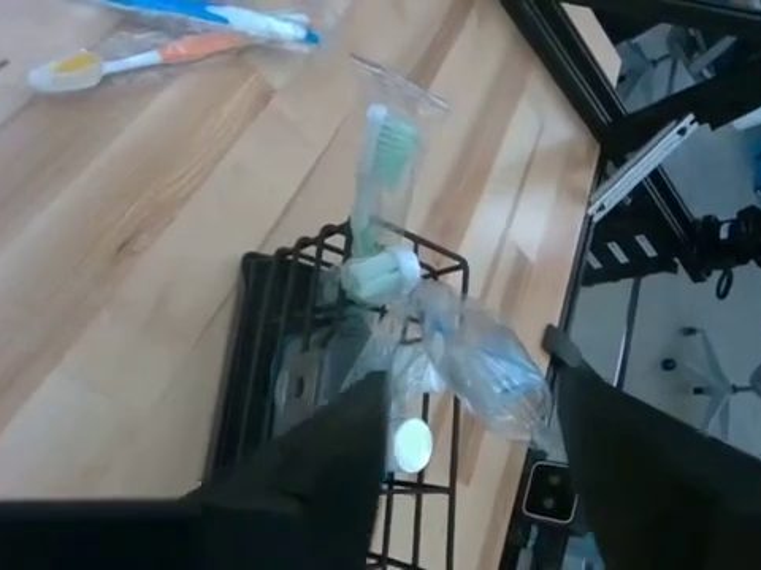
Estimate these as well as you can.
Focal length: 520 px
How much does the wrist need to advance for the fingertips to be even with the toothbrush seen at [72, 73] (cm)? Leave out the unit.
15.3

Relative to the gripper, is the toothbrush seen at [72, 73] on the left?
Yep.

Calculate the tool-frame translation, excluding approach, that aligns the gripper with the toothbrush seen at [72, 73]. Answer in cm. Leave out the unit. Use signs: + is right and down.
[-17.4, -6.9]

